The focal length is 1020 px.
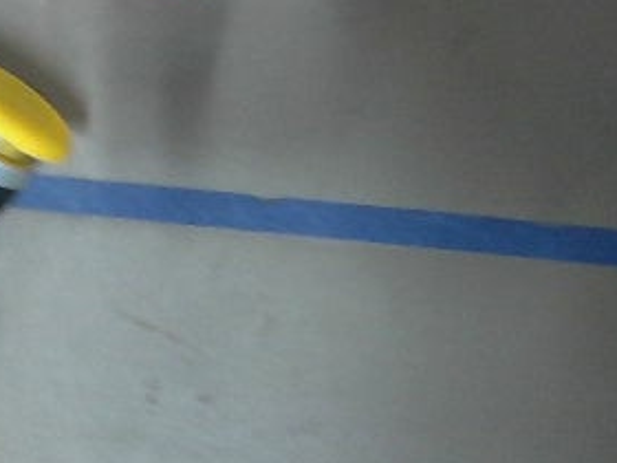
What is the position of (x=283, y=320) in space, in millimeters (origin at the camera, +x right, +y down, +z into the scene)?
(-7, 24, 280)

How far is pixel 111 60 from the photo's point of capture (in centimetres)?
26.2

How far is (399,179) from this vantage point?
10.68 inches

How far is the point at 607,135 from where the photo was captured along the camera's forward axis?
269mm

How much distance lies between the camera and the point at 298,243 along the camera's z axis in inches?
10.83

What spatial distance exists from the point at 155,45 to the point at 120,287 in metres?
0.067

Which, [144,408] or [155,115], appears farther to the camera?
[144,408]

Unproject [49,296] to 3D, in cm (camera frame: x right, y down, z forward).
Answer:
(-7.1, 1.8, 27.8)

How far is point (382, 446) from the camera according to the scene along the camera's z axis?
29.0 centimetres

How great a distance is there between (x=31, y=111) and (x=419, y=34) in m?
0.100

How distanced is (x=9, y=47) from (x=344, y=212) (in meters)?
0.099

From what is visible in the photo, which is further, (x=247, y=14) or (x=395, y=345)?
(x=395, y=345)

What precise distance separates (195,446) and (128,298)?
46 mm

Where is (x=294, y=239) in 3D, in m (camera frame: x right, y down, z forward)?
(-0.004, 0.002, 0.275)

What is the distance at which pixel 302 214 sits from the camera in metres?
0.273

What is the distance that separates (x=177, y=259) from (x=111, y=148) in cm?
3.5

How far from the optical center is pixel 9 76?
0.254 m

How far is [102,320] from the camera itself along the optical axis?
11.02 inches

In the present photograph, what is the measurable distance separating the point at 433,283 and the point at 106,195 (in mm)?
90

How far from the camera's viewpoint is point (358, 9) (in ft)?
0.853
